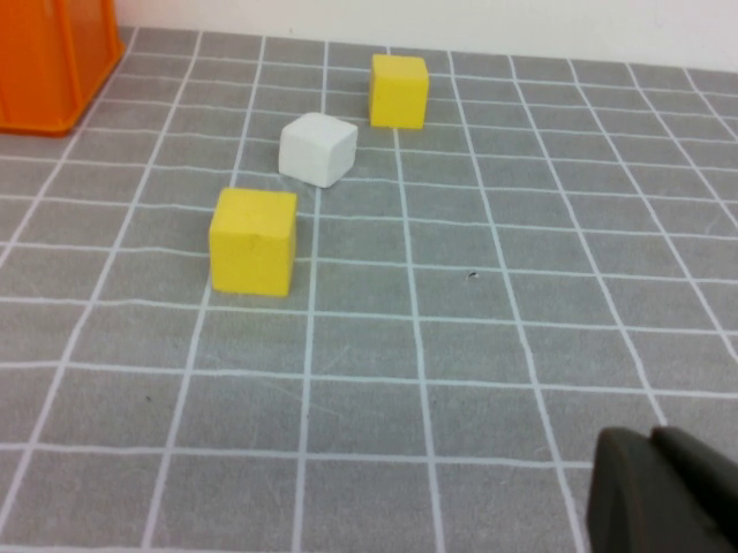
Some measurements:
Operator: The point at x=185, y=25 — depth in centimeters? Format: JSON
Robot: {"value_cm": 57}
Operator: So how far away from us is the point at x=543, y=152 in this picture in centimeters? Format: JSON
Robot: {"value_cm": 47}
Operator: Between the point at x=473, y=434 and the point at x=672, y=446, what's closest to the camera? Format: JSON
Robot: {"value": "point at x=672, y=446"}
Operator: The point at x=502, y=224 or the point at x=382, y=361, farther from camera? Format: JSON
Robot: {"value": "point at x=502, y=224"}
